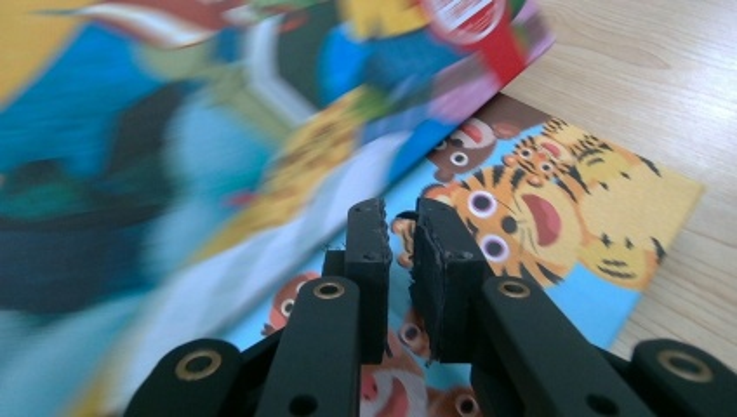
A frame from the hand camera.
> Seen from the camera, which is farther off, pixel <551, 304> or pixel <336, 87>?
pixel <336, 87>
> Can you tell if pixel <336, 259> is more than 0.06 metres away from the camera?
yes
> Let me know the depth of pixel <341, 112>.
0.126 metres
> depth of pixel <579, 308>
0.100 metres
